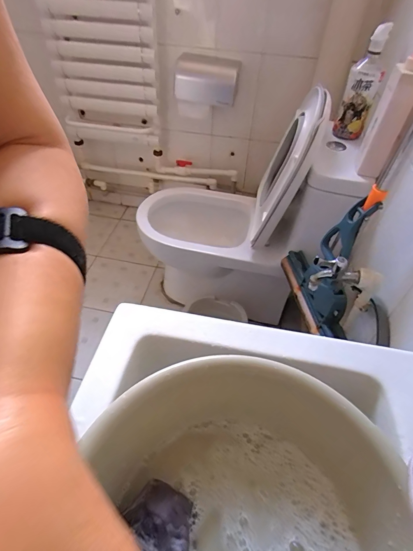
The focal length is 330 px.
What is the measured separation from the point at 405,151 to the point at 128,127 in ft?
4.03

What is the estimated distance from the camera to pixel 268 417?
1.320 ft

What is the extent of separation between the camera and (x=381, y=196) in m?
0.60

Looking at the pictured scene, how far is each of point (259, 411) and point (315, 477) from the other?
9.3cm

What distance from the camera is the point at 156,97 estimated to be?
138.2 centimetres

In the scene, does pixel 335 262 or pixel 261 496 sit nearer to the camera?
pixel 261 496

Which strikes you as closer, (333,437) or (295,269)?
(333,437)

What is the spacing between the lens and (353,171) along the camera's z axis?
84.5 centimetres

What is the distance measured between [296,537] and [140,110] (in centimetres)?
153.9

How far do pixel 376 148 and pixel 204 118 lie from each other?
0.75 metres

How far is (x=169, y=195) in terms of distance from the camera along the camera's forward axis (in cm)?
132.0

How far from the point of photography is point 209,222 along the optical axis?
4.278 ft

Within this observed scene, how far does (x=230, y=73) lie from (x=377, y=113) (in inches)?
29.17

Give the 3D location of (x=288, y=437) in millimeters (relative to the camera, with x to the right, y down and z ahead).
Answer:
(100, 197, 399)

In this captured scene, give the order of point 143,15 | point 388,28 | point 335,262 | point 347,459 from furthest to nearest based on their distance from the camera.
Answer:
point 143,15, point 388,28, point 335,262, point 347,459

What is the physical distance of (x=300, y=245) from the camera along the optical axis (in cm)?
101.2

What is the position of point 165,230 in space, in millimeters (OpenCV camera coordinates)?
(-154, -168, 1227)

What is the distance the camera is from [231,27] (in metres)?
1.37

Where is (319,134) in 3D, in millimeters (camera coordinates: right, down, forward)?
(306, -380, 887)

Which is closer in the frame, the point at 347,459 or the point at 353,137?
the point at 347,459

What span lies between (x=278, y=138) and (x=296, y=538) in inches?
55.59

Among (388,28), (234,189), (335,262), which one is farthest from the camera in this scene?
(234,189)

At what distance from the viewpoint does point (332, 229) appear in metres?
0.72
